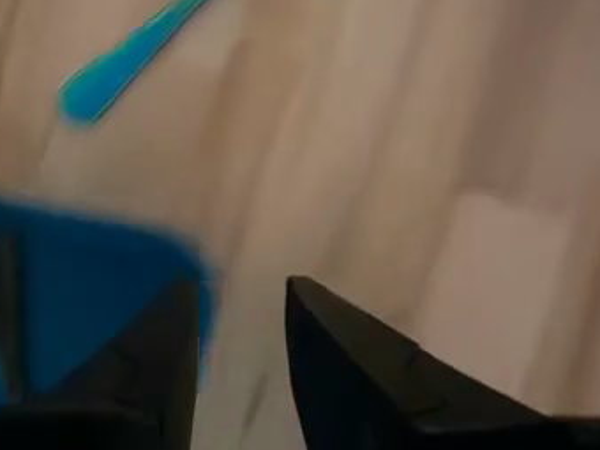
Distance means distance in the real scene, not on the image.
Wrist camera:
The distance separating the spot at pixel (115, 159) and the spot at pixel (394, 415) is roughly 178 mm.
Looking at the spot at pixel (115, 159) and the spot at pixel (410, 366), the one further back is the spot at pixel (115, 159).
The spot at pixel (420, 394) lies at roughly 68 mm from the camera.
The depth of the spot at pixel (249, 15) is 221 mm.
